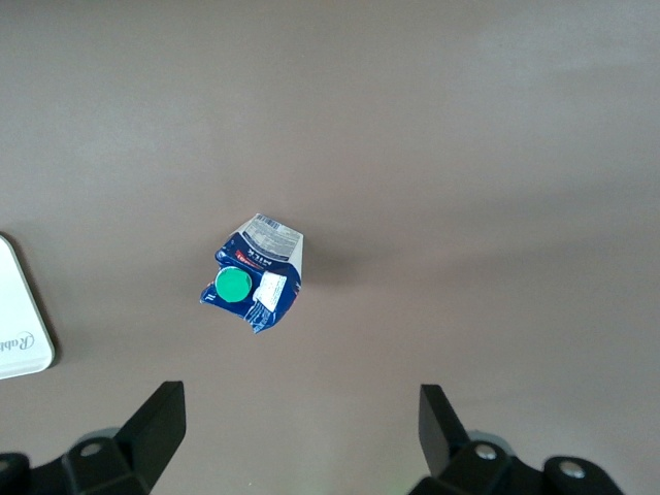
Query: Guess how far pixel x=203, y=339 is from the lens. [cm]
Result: 59.3
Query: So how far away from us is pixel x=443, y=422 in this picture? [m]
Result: 0.120
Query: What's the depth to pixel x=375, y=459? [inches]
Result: 25.4
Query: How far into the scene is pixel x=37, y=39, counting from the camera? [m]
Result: 0.495
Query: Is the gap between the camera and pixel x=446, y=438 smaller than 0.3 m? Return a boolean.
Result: true
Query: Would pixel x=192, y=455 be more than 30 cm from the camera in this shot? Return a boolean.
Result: true
